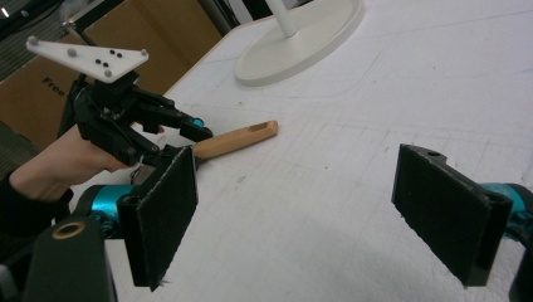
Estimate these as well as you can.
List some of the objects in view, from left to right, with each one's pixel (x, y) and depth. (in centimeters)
1. brown cardboard box: [175, 34], 191.9 cm
2. white round stand base: [323, 25], 36.4 cm

